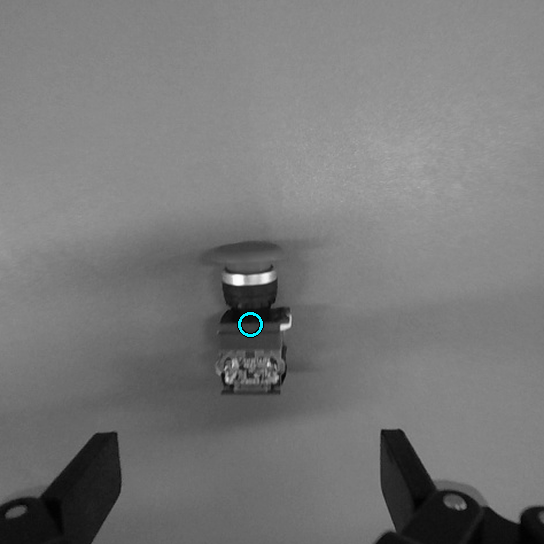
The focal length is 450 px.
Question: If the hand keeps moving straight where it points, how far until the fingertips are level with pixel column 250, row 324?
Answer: 6.2 centimetres.

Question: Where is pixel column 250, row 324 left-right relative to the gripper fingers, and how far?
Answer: Left by 0.3 centimetres.

